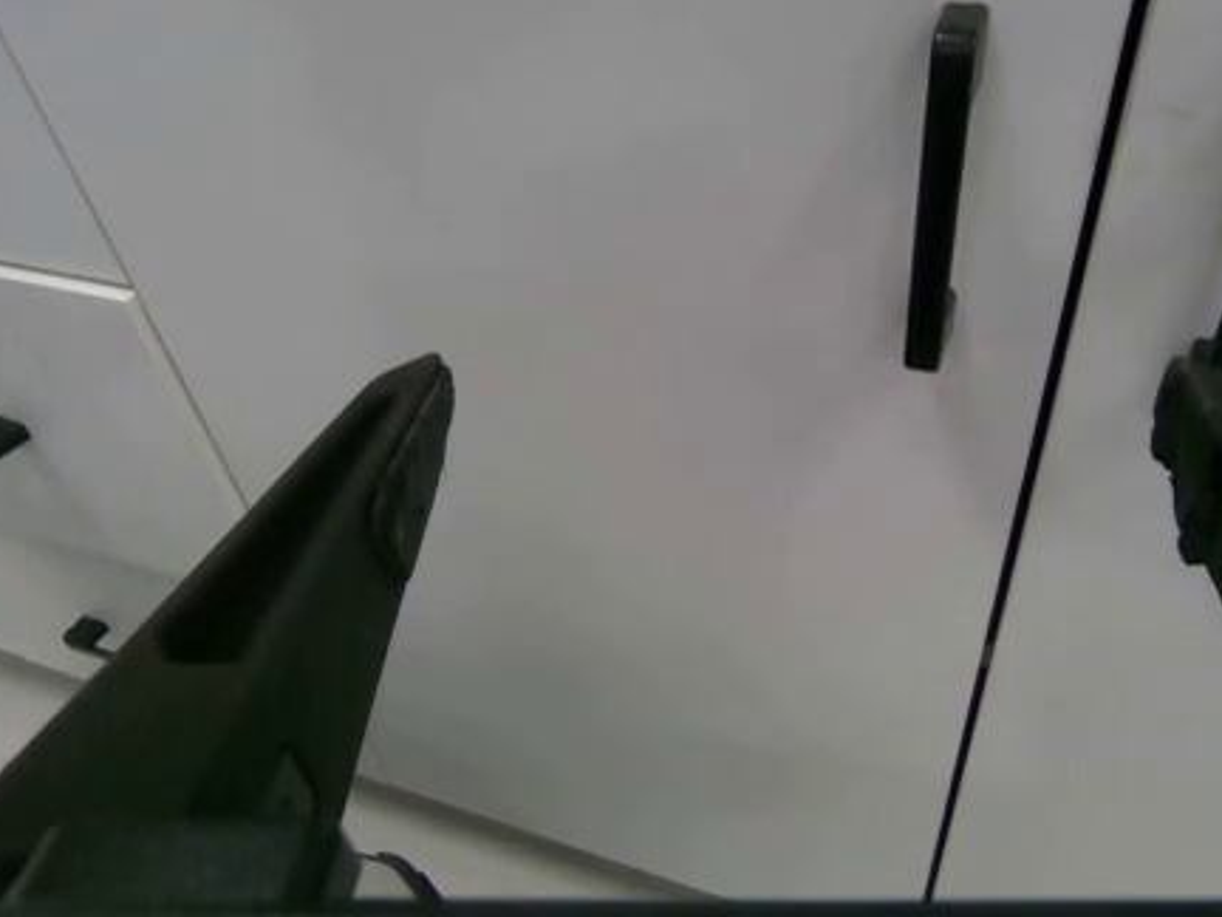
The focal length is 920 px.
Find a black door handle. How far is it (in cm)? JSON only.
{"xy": [960, 35], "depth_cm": 17.7}
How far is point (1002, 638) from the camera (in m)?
0.330
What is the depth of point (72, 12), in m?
0.302
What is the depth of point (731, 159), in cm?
24.7
